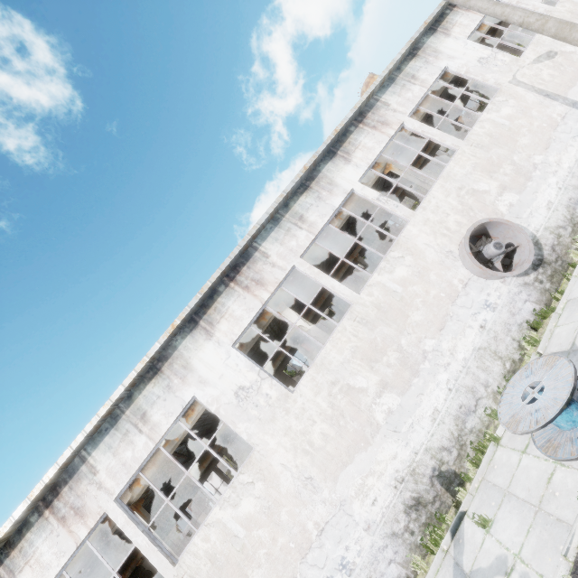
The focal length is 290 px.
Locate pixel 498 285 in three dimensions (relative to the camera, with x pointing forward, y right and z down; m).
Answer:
(10.05, 7.27, -0.11)

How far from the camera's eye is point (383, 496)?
329 inches

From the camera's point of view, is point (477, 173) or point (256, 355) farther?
point (256, 355)

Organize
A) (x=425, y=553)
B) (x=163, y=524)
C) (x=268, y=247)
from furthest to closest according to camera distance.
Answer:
1. (x=163, y=524)
2. (x=268, y=247)
3. (x=425, y=553)

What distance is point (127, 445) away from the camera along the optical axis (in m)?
9.28

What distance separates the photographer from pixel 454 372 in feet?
30.4

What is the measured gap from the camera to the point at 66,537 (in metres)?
8.60

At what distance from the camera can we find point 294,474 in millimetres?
8688

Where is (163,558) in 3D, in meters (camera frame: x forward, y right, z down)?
(8.27, -3.60, 7.71)

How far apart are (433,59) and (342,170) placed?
25.2 ft

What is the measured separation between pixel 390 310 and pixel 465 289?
107 inches

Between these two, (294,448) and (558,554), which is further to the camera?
(294,448)

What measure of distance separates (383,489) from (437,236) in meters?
8.65

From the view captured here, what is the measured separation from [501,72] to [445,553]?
18398 millimetres

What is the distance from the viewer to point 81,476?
909 centimetres

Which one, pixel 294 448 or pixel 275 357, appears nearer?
pixel 294 448

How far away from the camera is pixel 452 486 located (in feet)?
27.3

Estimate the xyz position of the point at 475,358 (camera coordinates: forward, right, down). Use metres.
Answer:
(9.36, 6.04, 2.24)

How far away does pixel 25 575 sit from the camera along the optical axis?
8375mm

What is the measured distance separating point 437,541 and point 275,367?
1774 centimetres

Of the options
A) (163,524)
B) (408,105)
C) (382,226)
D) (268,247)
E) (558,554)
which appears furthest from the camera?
(382,226)

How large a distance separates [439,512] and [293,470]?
4.19m

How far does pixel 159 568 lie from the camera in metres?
8.20
